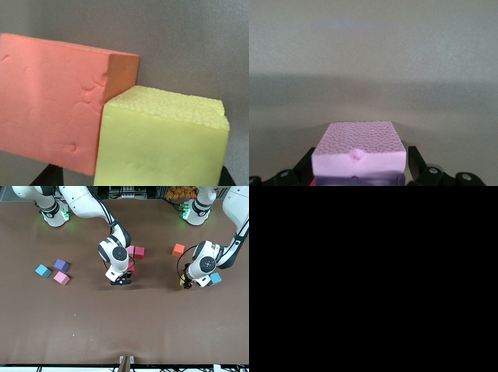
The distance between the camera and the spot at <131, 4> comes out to 0.171 m.
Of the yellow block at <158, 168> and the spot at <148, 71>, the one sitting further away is the spot at <148, 71>.
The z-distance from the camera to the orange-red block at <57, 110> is 0.129 m.
